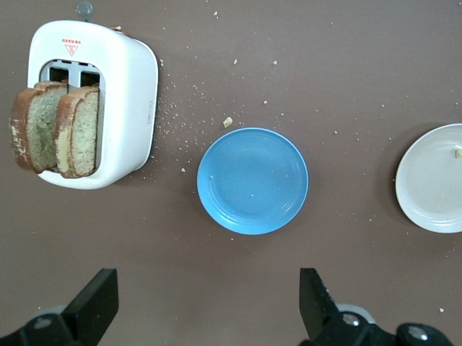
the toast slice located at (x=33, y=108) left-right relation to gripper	left
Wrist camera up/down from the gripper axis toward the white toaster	up
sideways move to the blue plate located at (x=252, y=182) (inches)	2 to the right
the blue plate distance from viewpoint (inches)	22
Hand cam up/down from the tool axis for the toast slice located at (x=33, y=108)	up
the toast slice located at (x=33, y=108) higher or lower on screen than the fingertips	higher
